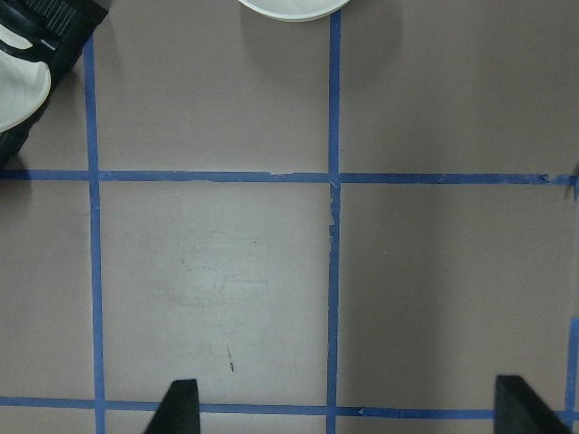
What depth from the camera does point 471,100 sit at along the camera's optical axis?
1.499 feet

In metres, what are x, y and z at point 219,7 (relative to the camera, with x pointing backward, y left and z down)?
(-0.464, 0.067, -0.201)

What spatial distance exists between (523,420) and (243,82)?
15.98 inches

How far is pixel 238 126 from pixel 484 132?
0.781 ft

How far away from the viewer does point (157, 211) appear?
48.8cm

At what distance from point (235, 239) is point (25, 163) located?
0.224 meters

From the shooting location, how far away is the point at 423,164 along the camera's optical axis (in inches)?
18.35

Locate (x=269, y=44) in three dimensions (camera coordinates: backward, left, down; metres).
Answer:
(-0.464, 0.019, -0.166)

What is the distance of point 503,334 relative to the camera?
47.8 centimetres

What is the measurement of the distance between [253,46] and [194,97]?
0.249 feet

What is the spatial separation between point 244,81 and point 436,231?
23.9 centimetres

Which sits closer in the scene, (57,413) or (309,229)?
(309,229)

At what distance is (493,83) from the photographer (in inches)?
17.87

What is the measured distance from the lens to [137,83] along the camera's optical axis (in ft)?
1.563

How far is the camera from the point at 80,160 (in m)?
0.488

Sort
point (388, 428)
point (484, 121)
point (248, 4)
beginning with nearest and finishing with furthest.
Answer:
1. point (248, 4)
2. point (484, 121)
3. point (388, 428)

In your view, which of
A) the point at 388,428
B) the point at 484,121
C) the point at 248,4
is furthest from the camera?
the point at 388,428

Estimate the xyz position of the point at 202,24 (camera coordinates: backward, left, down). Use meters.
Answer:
(-0.467, 0.083, -0.185)

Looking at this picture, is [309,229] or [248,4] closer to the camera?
[248,4]

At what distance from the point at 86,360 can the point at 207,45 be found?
1.127ft

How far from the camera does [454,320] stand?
0.480 m

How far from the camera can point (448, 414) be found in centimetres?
49.0

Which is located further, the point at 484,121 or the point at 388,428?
the point at 388,428
